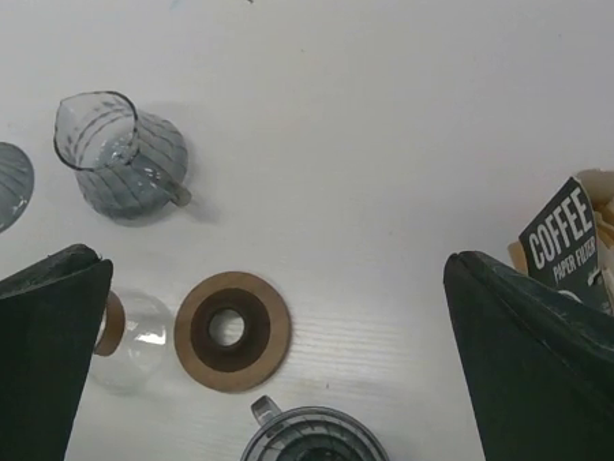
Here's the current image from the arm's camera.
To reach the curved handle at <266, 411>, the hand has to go left.
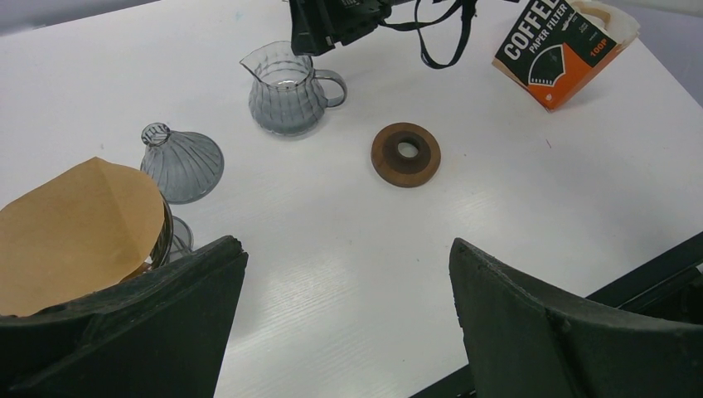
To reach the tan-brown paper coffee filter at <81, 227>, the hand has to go left.
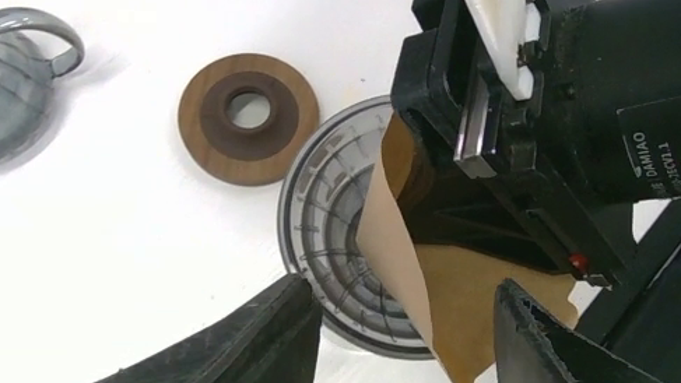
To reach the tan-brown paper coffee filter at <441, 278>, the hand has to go right.
